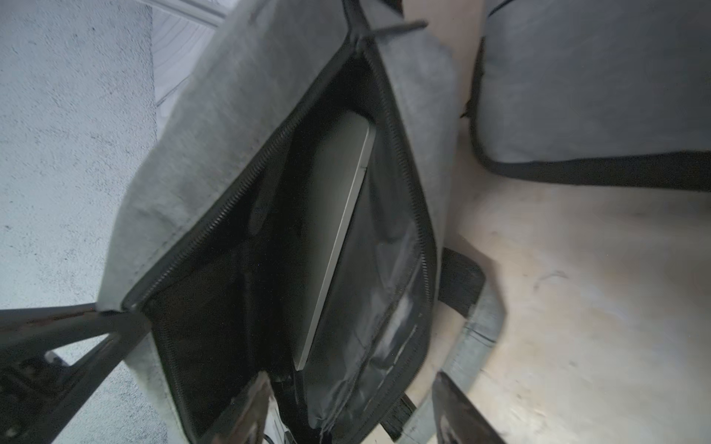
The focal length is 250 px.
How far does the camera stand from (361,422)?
217mm

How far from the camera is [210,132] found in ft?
0.33

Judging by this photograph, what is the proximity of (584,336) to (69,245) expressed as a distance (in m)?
0.71

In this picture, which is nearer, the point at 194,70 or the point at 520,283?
the point at 194,70

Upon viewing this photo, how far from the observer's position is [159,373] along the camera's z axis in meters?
0.16

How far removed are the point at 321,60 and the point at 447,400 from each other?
4.75 inches

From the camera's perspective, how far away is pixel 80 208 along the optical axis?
18.00 inches

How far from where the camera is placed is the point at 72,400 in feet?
0.40

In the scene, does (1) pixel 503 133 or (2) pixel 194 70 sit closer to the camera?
(2) pixel 194 70

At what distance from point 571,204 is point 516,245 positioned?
32 mm

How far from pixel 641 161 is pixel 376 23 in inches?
4.17

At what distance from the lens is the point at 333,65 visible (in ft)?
0.32

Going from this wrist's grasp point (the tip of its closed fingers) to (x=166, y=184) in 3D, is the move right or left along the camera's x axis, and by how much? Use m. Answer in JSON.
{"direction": "left", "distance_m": 0.082}

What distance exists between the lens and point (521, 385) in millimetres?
141

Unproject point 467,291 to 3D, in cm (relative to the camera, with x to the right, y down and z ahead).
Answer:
(7.7, 3.7, 16.5)

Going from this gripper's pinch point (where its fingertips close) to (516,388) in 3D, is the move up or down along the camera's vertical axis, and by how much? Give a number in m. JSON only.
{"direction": "down", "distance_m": 0.033}

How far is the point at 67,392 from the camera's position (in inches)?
4.70

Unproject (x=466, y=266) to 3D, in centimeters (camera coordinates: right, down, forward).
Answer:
(7.7, 2.2, 16.6)

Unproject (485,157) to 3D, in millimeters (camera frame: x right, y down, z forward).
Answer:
(74, -38, 137)

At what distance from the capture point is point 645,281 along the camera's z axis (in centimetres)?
10.2

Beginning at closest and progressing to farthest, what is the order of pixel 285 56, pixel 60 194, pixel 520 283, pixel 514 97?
pixel 285 56
pixel 514 97
pixel 520 283
pixel 60 194

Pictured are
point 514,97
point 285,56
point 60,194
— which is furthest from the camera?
point 60,194

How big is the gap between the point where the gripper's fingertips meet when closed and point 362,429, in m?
0.16

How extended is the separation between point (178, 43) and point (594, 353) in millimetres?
707

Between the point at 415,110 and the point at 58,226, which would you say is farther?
the point at 58,226

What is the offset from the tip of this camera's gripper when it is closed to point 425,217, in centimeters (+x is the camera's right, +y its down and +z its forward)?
(3.4, -5.7, 2.3)

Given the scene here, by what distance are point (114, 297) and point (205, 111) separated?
0.10m
